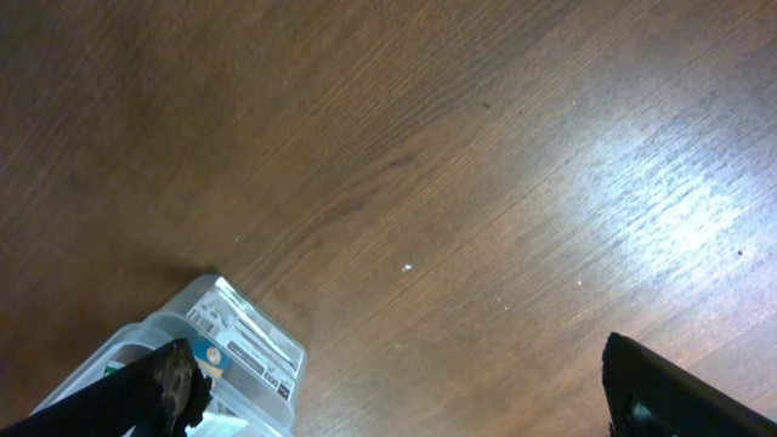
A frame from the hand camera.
Are my finger tips less than 10 centimeters off from the container @ (249, 356)? no
